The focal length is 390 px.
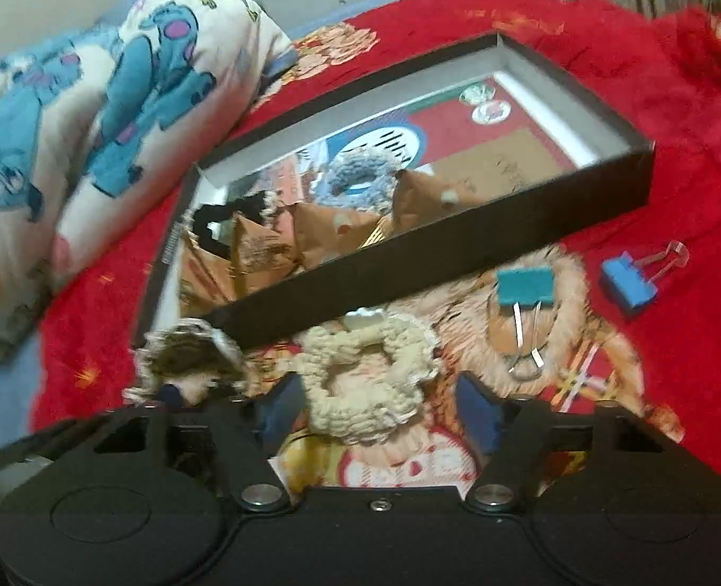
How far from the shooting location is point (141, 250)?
1.281 ft

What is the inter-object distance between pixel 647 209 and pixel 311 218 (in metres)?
0.183

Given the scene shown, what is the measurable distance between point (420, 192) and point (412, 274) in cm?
4.1

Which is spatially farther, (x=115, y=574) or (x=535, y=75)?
(x=535, y=75)

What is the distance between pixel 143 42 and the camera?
1.225 feet

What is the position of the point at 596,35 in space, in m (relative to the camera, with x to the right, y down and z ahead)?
(0.209, -0.230, 0.250)

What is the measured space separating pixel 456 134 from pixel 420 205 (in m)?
0.113

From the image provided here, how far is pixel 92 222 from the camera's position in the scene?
0.415 meters

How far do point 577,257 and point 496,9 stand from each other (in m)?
0.466

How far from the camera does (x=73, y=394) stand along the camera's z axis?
10.55 inches

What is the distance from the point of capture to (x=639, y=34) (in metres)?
0.236

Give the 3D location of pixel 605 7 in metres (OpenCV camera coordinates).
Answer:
(0.331, -0.392, 0.354)

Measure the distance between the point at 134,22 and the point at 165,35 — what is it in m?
0.139

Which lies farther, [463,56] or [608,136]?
[463,56]

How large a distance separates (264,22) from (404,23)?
233 millimetres

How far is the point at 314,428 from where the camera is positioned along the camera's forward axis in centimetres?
16.8

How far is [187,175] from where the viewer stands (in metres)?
0.350

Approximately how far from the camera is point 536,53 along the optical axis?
0.236m

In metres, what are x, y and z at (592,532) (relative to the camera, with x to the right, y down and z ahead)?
(0.033, 0.035, 0.041)

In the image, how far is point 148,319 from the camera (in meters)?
0.251

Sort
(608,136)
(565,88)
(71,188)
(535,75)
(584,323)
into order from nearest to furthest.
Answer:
(584,323) → (608,136) → (565,88) → (535,75) → (71,188)

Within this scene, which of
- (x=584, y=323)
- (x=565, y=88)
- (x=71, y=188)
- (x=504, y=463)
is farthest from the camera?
(x=71, y=188)

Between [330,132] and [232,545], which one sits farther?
[330,132]
